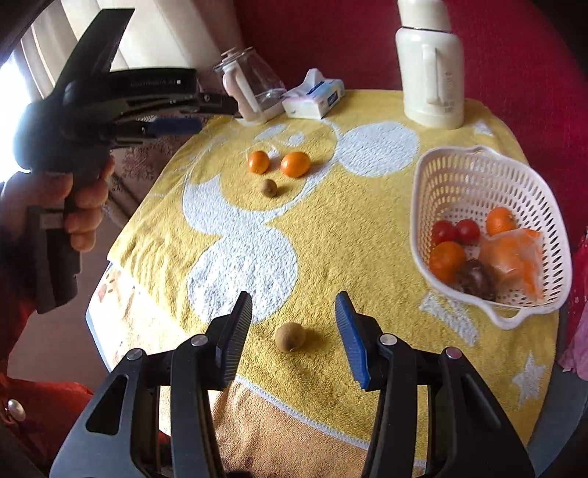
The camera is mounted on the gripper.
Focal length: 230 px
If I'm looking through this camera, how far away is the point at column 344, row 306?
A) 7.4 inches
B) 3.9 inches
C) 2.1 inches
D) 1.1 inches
B) 3.9 inches

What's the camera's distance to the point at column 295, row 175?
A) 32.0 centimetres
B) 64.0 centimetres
A) 32.0 centimetres

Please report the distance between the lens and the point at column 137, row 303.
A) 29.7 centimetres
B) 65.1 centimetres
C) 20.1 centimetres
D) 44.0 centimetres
A) 29.7 centimetres

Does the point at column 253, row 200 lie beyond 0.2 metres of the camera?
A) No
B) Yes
B) Yes

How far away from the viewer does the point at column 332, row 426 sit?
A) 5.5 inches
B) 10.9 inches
A) 5.5 inches

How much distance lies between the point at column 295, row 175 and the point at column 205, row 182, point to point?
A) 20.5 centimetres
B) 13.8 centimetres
A) 20.5 centimetres

